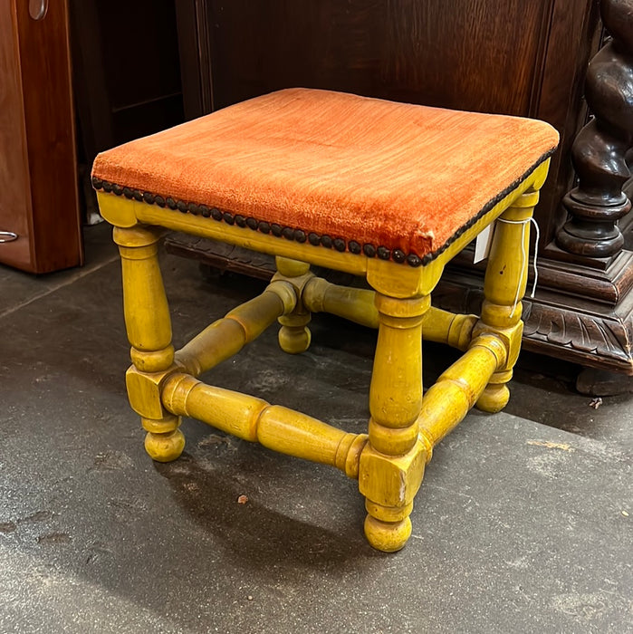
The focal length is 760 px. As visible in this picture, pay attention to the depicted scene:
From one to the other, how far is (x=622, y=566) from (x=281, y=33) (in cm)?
83

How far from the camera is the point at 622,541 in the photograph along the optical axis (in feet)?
2.68

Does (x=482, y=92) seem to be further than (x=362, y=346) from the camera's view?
No

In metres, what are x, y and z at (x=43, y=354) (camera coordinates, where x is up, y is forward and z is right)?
(-0.06, 1.15, -0.41)

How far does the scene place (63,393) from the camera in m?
1.06

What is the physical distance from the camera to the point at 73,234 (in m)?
1.38

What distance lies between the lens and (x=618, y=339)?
3.22 feet

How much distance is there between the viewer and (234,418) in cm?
83

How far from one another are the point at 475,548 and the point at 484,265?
1.40 feet

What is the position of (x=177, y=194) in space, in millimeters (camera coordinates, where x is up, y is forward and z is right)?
(116, 717, -132)

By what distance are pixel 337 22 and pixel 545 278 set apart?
0.46m

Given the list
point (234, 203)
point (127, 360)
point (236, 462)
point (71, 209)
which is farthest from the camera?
point (71, 209)

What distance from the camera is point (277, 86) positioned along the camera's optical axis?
3.79 ft

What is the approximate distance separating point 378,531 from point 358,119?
0.45 m

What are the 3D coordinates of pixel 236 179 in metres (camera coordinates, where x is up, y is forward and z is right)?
(0.12, 0.69, -0.07)

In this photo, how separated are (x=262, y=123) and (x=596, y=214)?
442 millimetres

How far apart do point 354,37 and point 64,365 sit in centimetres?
63

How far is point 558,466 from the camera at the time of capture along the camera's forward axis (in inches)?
36.4

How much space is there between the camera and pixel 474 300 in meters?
1.08

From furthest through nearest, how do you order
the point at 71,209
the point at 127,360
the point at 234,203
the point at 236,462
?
the point at 71,209 → the point at 127,360 → the point at 236,462 → the point at 234,203

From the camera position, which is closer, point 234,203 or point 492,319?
point 234,203

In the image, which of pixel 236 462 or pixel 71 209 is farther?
pixel 71 209

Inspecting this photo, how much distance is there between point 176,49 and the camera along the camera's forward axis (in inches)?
66.9
